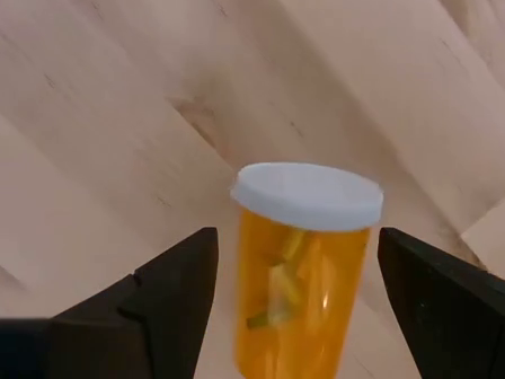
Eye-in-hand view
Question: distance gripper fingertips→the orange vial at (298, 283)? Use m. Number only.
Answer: 0.014

